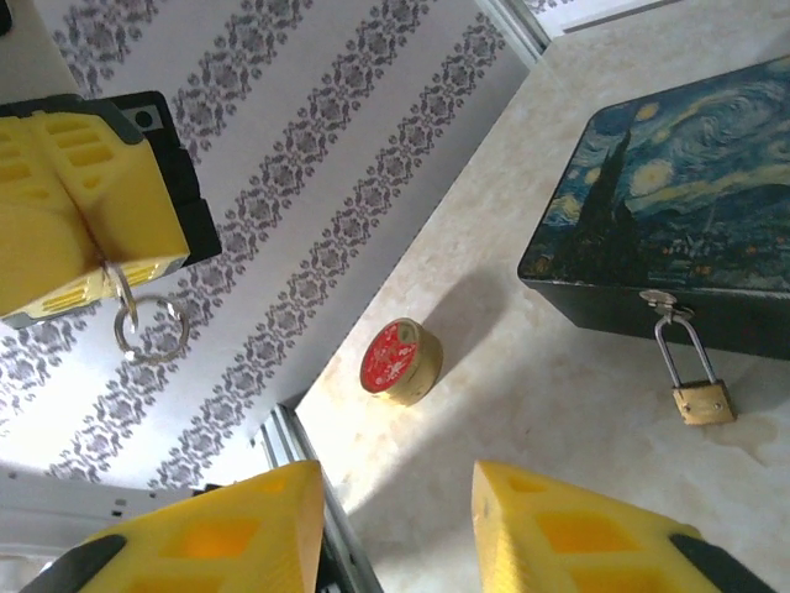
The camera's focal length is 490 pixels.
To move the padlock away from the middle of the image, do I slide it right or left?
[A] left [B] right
[B] right

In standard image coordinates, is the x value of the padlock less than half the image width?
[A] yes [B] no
[B] no

